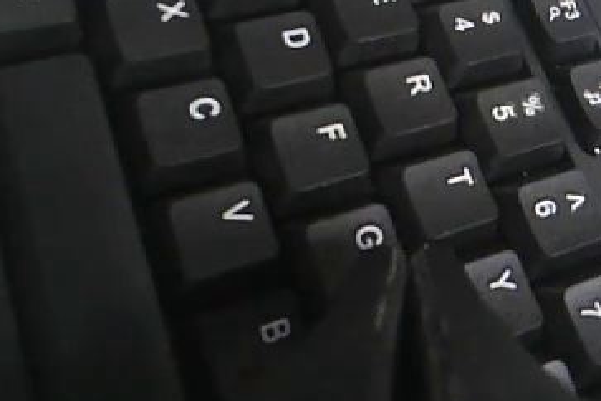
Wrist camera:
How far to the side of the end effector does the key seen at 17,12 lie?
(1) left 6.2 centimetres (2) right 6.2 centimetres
1
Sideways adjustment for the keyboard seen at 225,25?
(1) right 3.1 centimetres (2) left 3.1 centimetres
2
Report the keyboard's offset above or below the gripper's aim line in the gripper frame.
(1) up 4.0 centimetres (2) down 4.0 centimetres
1
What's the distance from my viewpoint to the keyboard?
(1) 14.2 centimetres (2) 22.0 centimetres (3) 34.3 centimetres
1
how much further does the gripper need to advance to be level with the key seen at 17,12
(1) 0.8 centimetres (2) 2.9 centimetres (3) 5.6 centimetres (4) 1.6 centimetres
2
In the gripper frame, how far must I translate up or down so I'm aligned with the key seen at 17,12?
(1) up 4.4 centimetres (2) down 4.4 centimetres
1
